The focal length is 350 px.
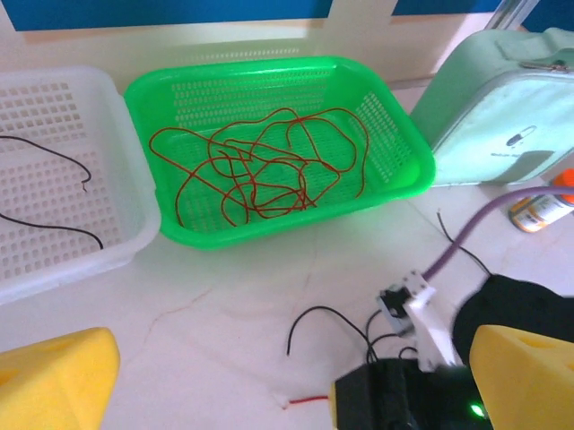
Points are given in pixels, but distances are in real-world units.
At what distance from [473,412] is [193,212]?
14.40 inches

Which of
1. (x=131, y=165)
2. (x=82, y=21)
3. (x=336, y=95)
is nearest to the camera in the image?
(x=131, y=165)

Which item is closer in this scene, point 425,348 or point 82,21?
point 425,348

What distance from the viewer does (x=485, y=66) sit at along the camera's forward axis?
40.6 cm

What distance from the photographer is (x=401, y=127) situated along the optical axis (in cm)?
50.6

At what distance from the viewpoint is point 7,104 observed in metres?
0.409

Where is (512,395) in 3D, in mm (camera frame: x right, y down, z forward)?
(50, 41, 78)

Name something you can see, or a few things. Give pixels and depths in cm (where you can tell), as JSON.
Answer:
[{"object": "single black strand", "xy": [48, 227]}, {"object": "white basket", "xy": [135, 210], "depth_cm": 37.5}]

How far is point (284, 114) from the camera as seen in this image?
22.77 inches

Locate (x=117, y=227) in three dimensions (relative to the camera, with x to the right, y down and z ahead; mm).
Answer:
(-208, 17, 430)

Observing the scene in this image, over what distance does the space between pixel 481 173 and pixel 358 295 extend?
291mm

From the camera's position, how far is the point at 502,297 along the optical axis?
188mm

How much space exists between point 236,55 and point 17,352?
54.4 cm

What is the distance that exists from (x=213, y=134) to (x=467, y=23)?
55.1 centimetres

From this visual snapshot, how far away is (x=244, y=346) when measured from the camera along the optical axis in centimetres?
39.6

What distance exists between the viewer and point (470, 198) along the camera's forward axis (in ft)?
1.920

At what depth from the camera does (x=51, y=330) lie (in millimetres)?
365

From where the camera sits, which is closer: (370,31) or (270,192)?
(270,192)
